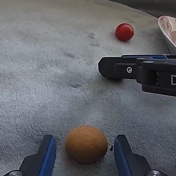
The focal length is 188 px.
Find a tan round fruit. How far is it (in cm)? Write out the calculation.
Position in the image: (86, 144)
Edges: (65, 145), (108, 145)
Size in pixels = 108 - 65 = 43 px
Physical size: about 2.8 cm
Depth = focal length * physical size / size in pixels = 188 * 2.8 / 43 = 12.2 cm
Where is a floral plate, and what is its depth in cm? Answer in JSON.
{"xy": [168, 27], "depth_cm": 28.9}
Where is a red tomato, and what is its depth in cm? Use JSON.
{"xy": [124, 32], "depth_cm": 23.5}
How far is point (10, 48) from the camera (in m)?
0.170
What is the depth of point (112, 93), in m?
0.172
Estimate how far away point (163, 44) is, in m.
0.280
